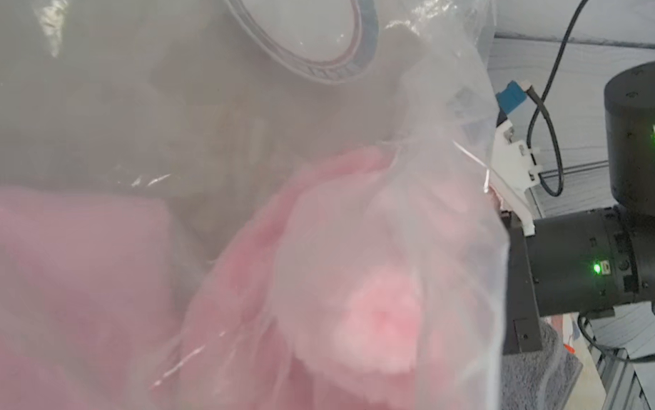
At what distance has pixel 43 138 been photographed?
0.289 m

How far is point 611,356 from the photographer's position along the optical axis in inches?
27.08

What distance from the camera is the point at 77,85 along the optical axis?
30.4cm

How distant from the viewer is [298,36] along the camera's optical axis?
39.6 cm

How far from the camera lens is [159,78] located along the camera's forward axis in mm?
333

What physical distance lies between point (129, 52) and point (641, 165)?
1.022 ft

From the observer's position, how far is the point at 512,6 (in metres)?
0.630

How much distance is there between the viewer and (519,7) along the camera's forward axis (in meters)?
0.625

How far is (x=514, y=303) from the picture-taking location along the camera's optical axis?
0.816 ft

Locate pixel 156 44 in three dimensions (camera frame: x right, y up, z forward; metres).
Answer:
(-0.111, 0.101, 0.337)

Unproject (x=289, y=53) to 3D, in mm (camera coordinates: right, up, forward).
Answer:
(-27, 114, 389)

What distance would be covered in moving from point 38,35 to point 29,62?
1.7 cm

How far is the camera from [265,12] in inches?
15.20

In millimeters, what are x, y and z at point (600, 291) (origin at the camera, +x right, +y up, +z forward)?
(153, -45, 249)
